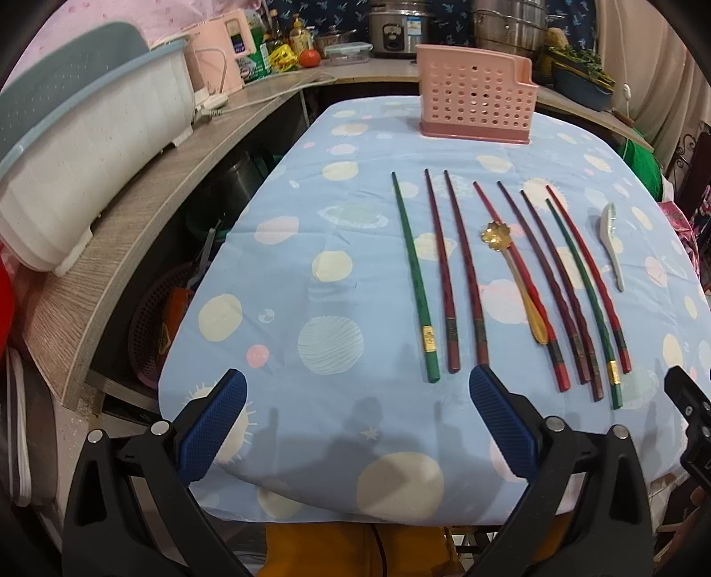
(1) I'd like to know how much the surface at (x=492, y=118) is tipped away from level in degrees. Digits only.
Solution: 88
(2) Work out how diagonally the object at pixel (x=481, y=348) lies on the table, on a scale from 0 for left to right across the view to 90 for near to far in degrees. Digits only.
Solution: 85
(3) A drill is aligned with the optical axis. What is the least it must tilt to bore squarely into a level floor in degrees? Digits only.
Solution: 35
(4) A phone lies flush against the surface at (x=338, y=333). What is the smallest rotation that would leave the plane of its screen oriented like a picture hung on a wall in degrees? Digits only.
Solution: 90
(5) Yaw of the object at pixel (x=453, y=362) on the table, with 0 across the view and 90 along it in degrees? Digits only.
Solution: 86
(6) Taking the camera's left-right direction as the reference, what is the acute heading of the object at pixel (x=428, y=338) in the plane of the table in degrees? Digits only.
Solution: 86
